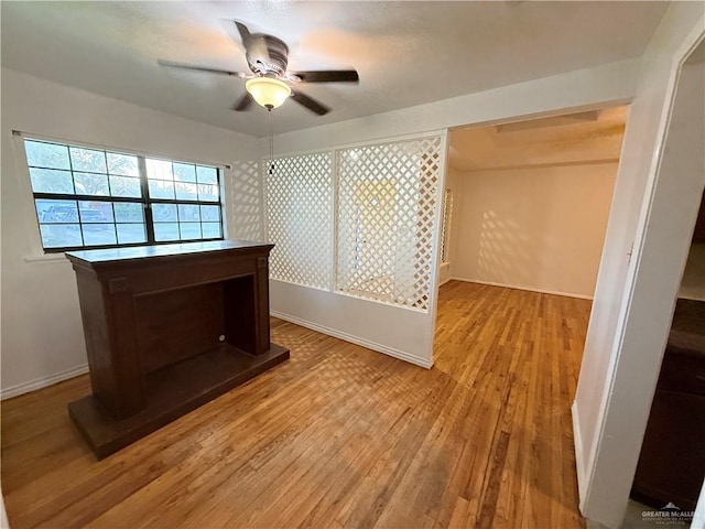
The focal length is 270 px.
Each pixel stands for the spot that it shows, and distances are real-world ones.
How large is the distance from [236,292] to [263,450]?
4.49ft

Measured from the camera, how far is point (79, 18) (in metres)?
1.39

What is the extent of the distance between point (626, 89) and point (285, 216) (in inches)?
127

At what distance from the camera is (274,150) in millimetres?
3535

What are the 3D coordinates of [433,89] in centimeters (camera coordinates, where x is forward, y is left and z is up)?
(211, -62, 135)

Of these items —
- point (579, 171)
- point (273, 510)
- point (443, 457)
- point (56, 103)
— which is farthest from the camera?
point (579, 171)

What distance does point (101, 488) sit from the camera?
4.63 ft

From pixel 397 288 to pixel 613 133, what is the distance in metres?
3.60

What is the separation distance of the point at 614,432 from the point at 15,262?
3.85 metres

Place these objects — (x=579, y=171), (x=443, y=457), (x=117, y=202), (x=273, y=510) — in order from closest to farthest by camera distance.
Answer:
1. (x=273, y=510)
2. (x=443, y=457)
3. (x=117, y=202)
4. (x=579, y=171)

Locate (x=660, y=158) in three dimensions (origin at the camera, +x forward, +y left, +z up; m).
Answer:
(1.05, -1.18, 0.41)

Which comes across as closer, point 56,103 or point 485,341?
point 56,103

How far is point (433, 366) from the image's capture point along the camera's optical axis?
2.64 m

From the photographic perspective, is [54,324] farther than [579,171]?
No

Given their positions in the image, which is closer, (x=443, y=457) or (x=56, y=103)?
(x=443, y=457)

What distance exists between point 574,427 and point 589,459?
60 cm

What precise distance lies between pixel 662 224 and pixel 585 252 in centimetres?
481

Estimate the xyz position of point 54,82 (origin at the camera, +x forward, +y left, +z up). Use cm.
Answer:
(210, 228, 139)

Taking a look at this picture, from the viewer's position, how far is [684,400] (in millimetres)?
1223

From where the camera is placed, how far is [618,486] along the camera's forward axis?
124 cm

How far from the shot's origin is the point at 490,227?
5.70m

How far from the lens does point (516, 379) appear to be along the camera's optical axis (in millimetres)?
2430

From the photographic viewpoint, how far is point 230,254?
219cm
